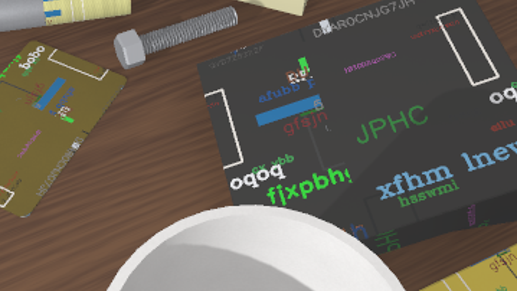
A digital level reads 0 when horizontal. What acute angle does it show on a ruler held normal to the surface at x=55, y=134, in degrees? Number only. 90
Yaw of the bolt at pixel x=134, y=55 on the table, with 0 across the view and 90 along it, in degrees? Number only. 29
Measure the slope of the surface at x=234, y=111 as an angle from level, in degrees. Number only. 18
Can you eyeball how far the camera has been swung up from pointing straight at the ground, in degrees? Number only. 37
